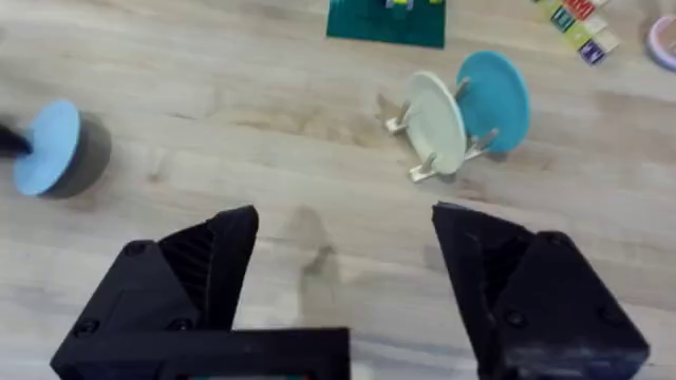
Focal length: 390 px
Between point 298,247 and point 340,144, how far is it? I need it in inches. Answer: About 5.4 in
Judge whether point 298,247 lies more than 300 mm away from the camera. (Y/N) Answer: Y
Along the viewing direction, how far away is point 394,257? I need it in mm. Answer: About 447 mm
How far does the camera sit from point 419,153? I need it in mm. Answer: About 471 mm
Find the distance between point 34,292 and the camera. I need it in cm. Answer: About 42.3 cm
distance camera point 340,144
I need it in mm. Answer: About 481 mm
